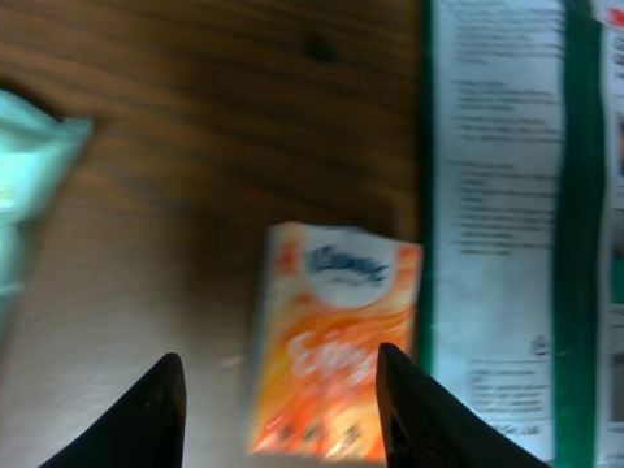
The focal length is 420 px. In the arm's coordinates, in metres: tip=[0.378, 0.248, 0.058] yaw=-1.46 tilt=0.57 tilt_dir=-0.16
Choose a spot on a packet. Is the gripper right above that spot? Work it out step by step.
Packet: pixel (342, 272)
Where the gripper would land: (241, 343)
Error right in the picture ≈ 0.030 m
Error up in the picture ≈ 0.027 m
Picture right, in the arm's axes = (cos(yaw), sin(yaw)) = (cos(-1.46), sin(-1.46)) = (0.111, -0.994)
Picture up, in the arm's axes = (-sin(yaw), cos(yaw)) = (0.994, 0.111)
Move = error right * picture right + error up * picture up = 0.030 * (0.111, -0.994) + 0.027 * (0.994, 0.111) = (0.030, -0.027) m
New position = tip + move = (0.378, 0.248) + (0.030, -0.027) = (0.408, 0.221) m
Length of the move = sqrt(0.030^2 + (-0.027)^2) = 0.040 m
Lined up (within 0.02 m)? 0.040 >= 0.02, so no
